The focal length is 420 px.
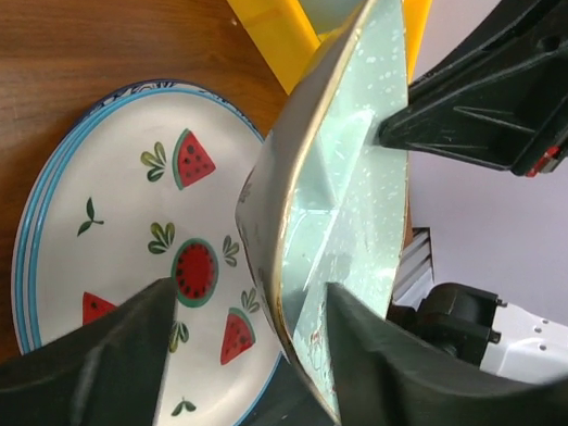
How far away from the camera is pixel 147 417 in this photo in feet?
0.37

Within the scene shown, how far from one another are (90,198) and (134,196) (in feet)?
0.09

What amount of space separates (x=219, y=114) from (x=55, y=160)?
0.11m

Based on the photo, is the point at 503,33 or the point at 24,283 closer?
the point at 24,283

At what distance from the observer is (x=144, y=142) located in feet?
0.73

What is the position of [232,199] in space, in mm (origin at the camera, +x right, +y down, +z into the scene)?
(-35, -9, 287)

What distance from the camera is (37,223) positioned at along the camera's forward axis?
164mm

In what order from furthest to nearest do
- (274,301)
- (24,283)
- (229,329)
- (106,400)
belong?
(229,329) > (24,283) > (274,301) > (106,400)

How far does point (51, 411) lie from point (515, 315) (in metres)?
0.44

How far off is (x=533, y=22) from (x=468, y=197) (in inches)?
20.60

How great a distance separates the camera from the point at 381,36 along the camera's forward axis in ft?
0.55

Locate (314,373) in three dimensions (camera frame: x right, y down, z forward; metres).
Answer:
(0.011, 0.058, 0.153)

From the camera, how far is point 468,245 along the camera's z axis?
0.70 metres

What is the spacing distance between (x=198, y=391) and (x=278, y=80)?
280 millimetres

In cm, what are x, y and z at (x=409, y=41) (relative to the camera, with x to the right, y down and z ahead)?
(15.9, -21.6, 54.3)

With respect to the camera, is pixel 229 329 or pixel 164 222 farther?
pixel 229 329

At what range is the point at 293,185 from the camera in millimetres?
99

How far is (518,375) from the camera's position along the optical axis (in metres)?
0.38

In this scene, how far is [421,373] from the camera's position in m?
0.07

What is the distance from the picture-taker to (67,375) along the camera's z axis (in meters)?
0.07

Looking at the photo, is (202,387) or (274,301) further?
(202,387)

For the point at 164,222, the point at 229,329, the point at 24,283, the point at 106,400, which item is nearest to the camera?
the point at 106,400

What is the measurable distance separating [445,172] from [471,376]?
67.7 cm
